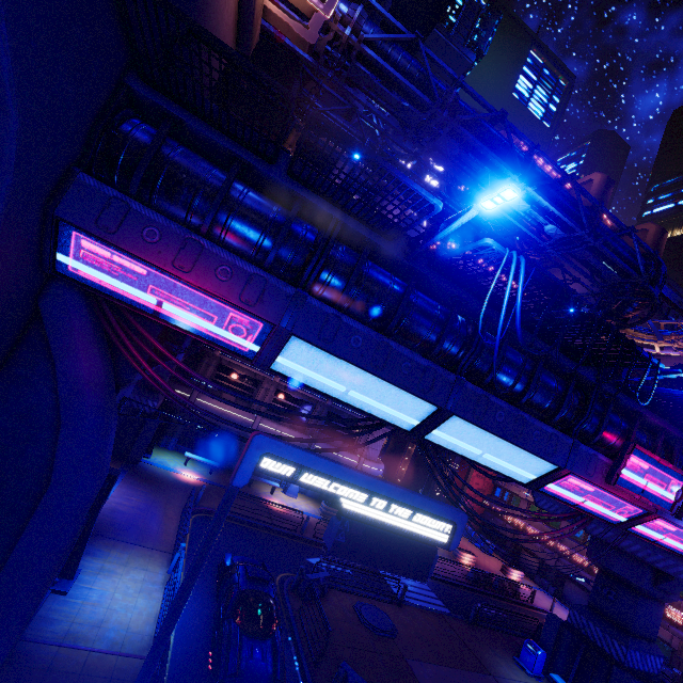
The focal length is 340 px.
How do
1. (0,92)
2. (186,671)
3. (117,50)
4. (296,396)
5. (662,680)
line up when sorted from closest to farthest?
(0,92)
(117,50)
(186,671)
(662,680)
(296,396)

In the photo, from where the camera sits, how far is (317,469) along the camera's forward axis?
664 cm

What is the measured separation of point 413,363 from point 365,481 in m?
3.36

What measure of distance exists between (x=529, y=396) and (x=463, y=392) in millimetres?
2756

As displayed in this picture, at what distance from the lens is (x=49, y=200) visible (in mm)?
6375

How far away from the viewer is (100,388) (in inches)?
321

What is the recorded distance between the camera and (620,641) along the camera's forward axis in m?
16.0

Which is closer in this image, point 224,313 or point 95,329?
point 224,313

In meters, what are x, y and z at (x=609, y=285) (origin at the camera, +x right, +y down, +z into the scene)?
(16.68, -3.48, 21.22)

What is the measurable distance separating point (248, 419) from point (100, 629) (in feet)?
56.3

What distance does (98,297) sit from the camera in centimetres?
762

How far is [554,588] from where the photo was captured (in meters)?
32.3

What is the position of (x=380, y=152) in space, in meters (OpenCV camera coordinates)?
(2.57, -12.51, 22.55)

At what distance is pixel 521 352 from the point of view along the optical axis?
38.0ft

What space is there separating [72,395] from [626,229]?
83.7 feet

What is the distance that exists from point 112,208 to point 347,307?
5.45 m

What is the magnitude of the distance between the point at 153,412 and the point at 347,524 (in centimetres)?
1876

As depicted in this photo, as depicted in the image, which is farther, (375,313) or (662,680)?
(662,680)

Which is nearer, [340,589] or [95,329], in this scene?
[95,329]

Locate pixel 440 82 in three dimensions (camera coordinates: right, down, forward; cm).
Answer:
(432, -1133, 1495)

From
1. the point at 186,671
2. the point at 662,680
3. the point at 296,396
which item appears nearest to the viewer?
the point at 186,671

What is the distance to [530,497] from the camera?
1499 inches

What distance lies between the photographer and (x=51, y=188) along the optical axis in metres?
6.28
